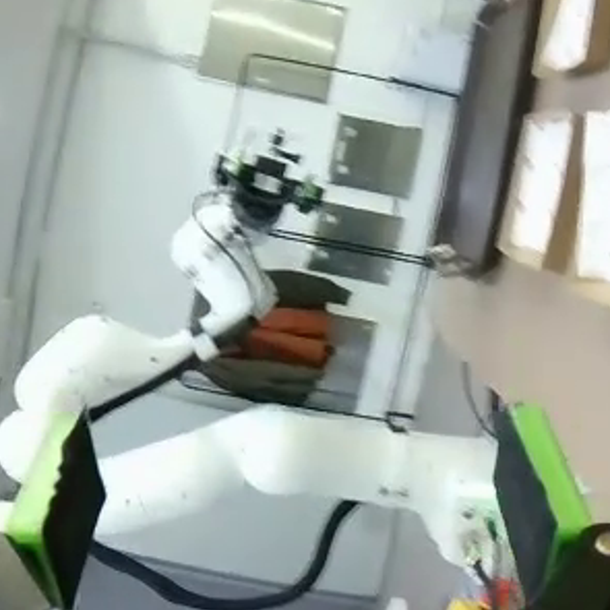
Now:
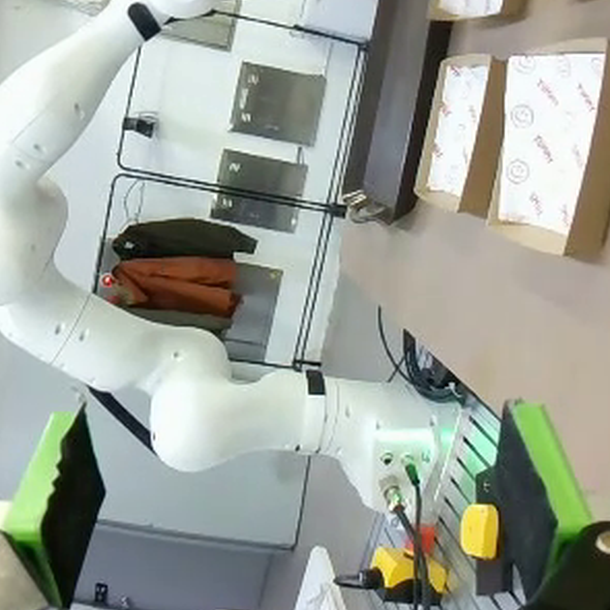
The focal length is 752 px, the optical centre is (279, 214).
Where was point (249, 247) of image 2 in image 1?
[342, 298]
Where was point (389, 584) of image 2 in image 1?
out of view
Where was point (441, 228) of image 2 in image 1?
[524, 284]
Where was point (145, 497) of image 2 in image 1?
[227, 543]
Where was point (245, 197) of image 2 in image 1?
[340, 249]
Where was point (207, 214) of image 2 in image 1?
[303, 265]
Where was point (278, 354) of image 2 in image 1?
[370, 406]
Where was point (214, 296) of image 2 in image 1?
[306, 347]
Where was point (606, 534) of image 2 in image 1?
on the gripper
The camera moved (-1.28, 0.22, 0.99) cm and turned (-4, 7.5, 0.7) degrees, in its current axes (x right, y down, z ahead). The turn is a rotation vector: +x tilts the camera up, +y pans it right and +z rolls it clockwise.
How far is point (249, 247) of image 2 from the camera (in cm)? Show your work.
In image 1: (342, 298)
Lens distortion: small
Corrected for the turn = (342, 298) rotated by (4, -7.5, -0.7) degrees = (244, 245)
Parallax in x = 244 − 249 = -5 px, too small to triangulate
Depth ≈ 433.0 cm
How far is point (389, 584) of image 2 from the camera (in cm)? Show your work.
In image 1: out of view, so can't triangulate
Depth ≈ 86.0 cm
